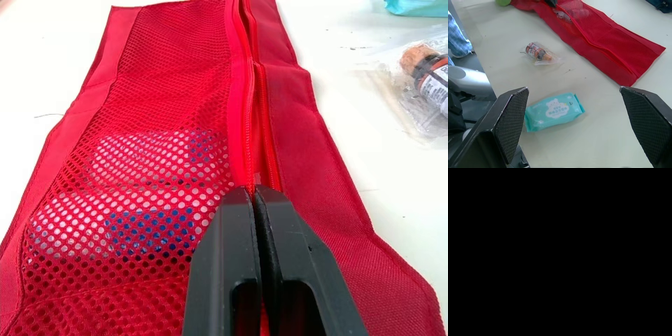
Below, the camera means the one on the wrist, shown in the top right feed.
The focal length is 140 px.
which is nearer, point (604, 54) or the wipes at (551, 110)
The wipes at (551, 110).
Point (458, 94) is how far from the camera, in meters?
Roughly 0.428 m.
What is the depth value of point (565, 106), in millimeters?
Roughly 240 mm.
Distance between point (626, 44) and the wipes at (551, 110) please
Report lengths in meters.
Roughly 0.273 m.
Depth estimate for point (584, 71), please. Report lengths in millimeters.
Roughly 309 mm.
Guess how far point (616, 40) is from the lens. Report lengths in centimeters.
Roughly 36.5 cm.
